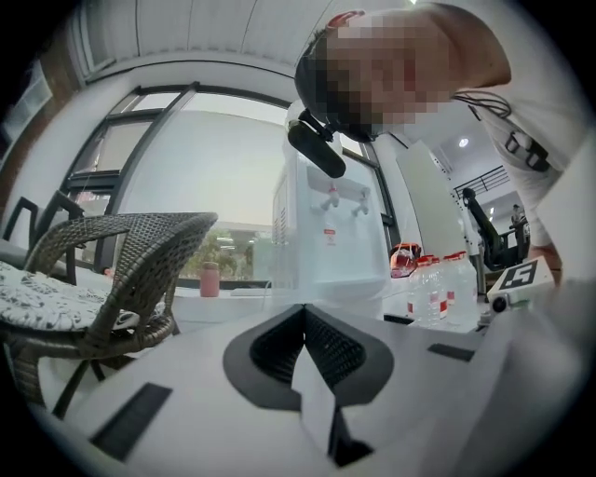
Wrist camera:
Along the camera's viewing axis, the spot at pixel (x=292, y=282) is 11 inches out.
Of the spot at pixel (x=293, y=255) and the spot at pixel (x=204, y=272), the one nearer the lens is the spot at pixel (x=293, y=255).
Of the spot at pixel (x=332, y=215) and the spot at pixel (x=396, y=215), the shallower in depth is the spot at pixel (x=332, y=215).
A string stretched from the spot at pixel (x=225, y=173) to the spot at pixel (x=204, y=272) would measure 31 inches.
The picture puts the spot at pixel (x=225, y=173) at a depth of 37 inches.
The spot at pixel (x=274, y=116) appears at a camera distance of 51 inches.
Straight-line distance, the spot at pixel (x=396, y=215) to the spot at pixel (x=274, y=116): 71 inches.
